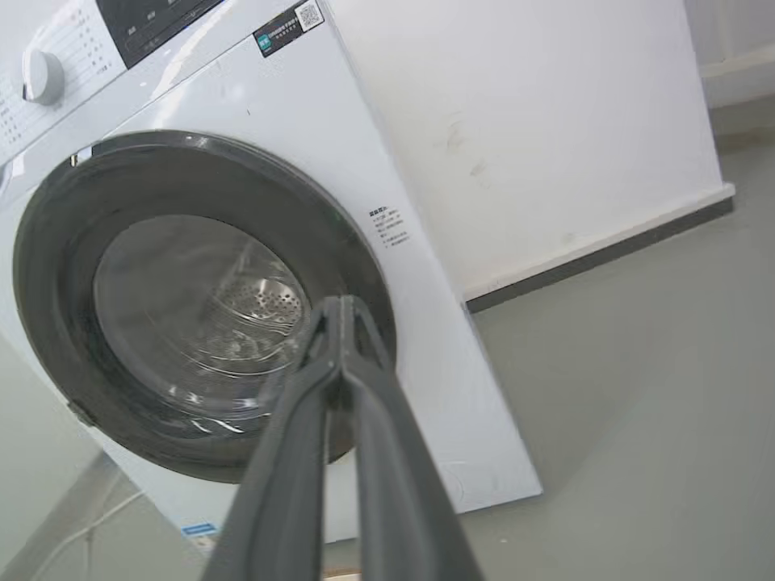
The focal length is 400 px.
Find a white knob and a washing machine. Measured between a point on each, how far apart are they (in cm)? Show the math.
White knob: at (39, 69), depth ≈ 40.7 cm
Washing machine: at (154, 190), depth ≈ 42.8 cm
Difference in the image plane ≈ 16.9 cm
Depth difference = 42.8 - 40.7 = 2.1 cm
Distance = √(difference in the image plane² + depth difference²) = √(16.9² + 2.1²) = 17.0 cm
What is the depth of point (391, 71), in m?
0.909
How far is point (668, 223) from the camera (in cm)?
94.8
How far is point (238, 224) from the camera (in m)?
0.438
